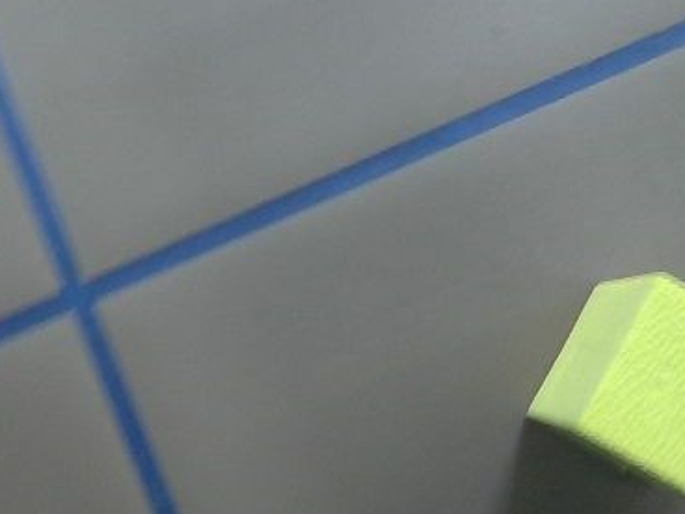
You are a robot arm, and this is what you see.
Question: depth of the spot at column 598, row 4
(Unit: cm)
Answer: About 38.1 cm.

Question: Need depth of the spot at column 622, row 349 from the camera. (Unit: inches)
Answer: It's about 12.0 in away.

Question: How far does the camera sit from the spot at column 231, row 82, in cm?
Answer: Roughly 37.0 cm from the viewpoint.

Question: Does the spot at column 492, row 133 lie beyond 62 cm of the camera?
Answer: No

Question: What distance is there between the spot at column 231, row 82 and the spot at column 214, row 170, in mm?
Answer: 38 mm

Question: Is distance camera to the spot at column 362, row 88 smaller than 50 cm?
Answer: Yes

